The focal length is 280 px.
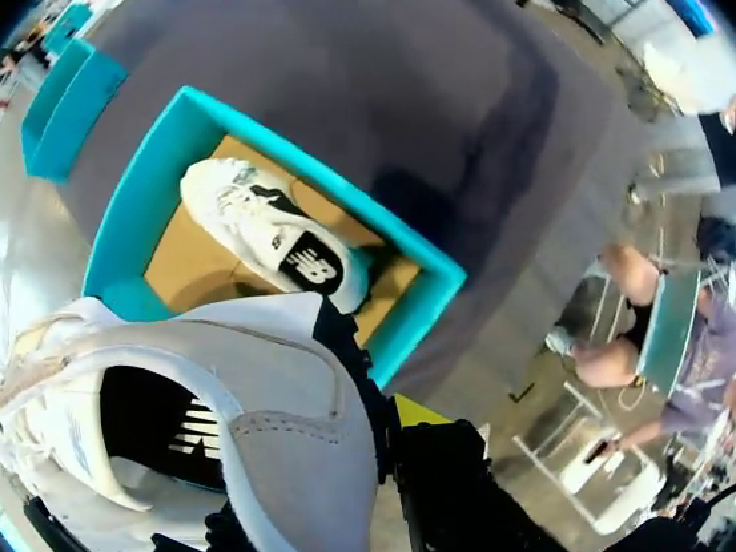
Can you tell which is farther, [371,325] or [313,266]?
[371,325]

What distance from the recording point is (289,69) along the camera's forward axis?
346 mm

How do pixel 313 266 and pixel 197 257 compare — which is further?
pixel 197 257

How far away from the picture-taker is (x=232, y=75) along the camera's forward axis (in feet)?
1.127

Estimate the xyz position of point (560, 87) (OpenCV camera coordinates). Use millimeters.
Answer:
(371, -372, 354)

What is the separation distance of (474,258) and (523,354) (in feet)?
0.593

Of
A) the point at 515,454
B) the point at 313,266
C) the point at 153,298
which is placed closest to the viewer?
the point at 313,266

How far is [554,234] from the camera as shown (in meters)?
0.376

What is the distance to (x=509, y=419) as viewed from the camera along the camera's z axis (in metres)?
1.234

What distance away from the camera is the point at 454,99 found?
35.6 centimetres

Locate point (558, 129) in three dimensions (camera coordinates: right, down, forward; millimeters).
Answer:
(333, -262, 362)

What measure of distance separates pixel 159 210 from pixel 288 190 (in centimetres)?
20.2

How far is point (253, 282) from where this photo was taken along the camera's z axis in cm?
36.6

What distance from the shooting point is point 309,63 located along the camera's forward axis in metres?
0.346

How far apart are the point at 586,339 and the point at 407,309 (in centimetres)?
147.7

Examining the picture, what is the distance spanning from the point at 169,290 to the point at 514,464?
1.882 meters

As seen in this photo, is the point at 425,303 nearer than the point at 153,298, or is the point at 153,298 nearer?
the point at 425,303

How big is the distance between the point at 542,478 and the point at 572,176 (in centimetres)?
199.5

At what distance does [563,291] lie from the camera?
38.6 centimetres

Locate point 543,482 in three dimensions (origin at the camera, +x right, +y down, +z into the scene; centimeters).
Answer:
(124.5, 143.2, 128.4)

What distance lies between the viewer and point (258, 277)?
36.5 cm

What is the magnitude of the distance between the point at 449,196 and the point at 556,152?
9.10 inches

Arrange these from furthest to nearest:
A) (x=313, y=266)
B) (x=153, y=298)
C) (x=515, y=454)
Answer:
(x=515, y=454) → (x=153, y=298) → (x=313, y=266)
